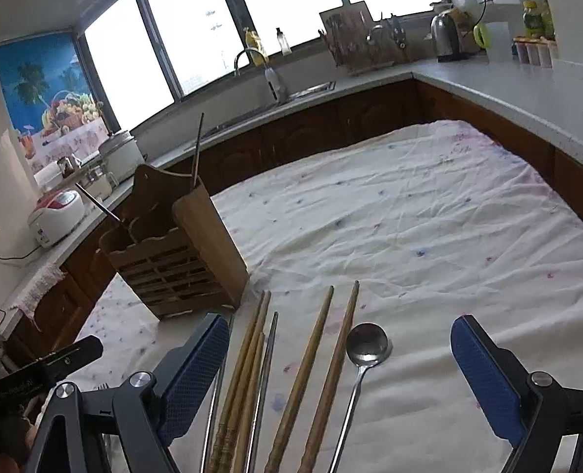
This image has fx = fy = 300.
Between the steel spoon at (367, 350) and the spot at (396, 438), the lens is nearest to the spot at (396, 438).
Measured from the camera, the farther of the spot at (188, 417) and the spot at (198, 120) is the spot at (198, 120).
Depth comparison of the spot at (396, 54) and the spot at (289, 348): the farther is the spot at (396, 54).
